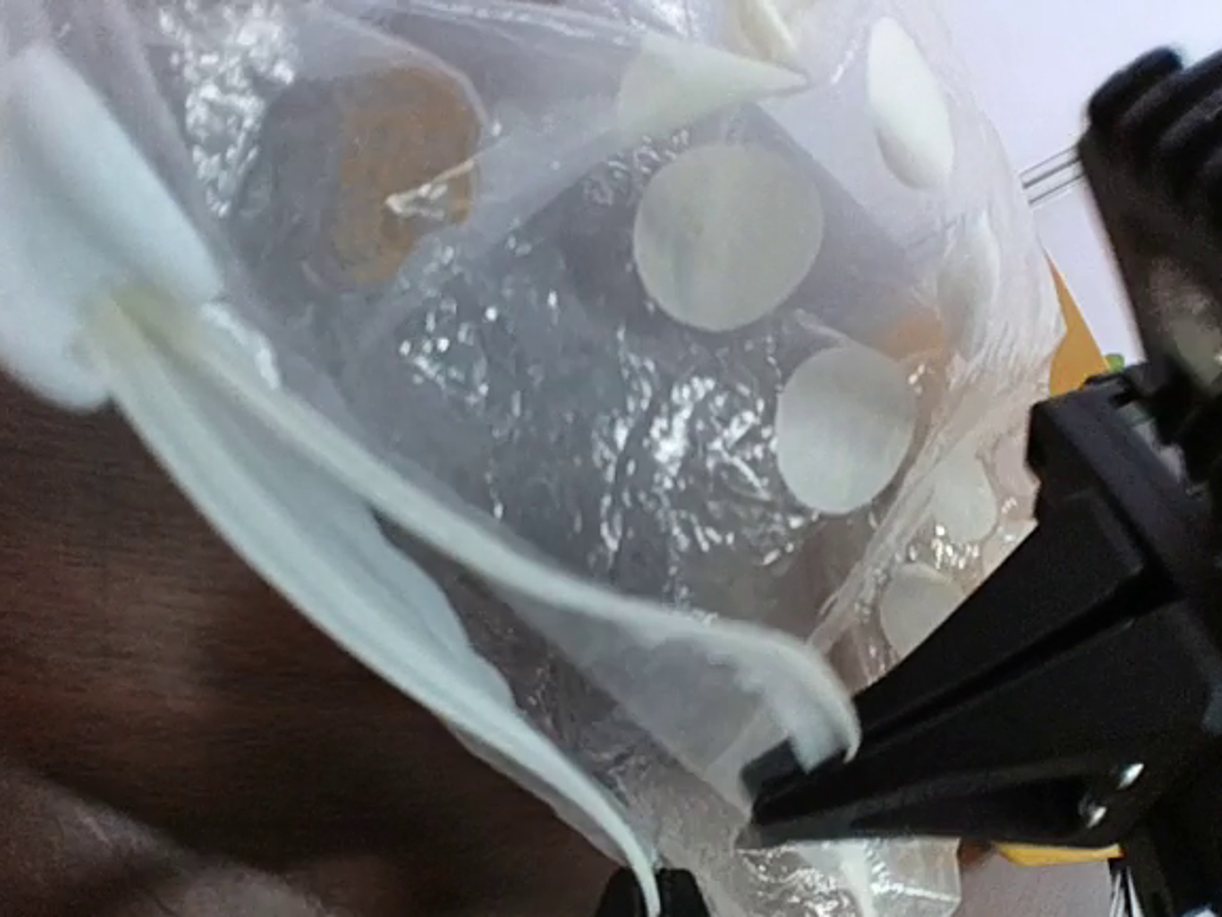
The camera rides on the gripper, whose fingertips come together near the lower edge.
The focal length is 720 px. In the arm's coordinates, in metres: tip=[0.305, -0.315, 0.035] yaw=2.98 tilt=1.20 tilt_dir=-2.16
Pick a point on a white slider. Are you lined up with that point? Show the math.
White slider: pixel (62, 217)
Going straight down, the gripper lands at: (521, 905)
Offset right in the image ≈ -0.110 m
Offset up in the image ≈ 0.068 m
Image right, in the arm's axes = (cos(yaw), sin(yaw)) = (cos(2.98), sin(2.98)) = (-0.987, 0.161)
Image up, in the arm's axes = (-sin(yaw), cos(yaw)) = (-0.161, -0.987)
Move = offset right * image right + offset up * image up = -0.110 * (-0.987, 0.161) + 0.068 * (-0.161, -0.987) = (0.098, -0.085) m
Target = tip + move = (0.305, -0.315) + (0.098, -0.085) = (0.403, -0.400) m
Distance to move = sqrt(0.098^2 + (-0.085)^2) = 0.130 m
Lined up (within 0.02 m)? 0.130 >= 0.02, so no
